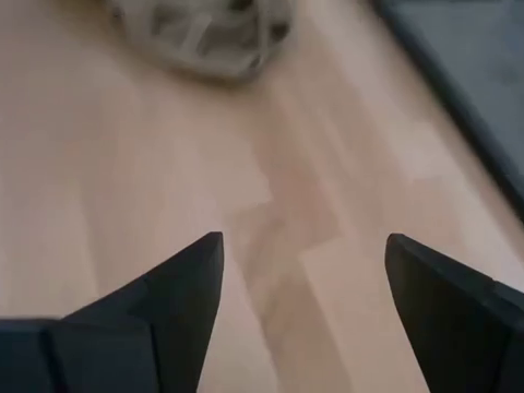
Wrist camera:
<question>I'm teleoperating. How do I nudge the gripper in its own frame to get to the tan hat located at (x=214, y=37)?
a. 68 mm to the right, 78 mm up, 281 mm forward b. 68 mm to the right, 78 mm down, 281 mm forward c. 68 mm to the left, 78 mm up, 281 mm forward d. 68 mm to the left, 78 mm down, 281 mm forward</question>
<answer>c</answer>
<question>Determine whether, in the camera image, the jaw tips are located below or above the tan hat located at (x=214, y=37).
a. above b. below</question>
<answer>b</answer>
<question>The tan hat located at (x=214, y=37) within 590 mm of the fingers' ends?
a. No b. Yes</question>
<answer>b</answer>
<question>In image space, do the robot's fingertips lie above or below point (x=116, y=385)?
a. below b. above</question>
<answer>b</answer>
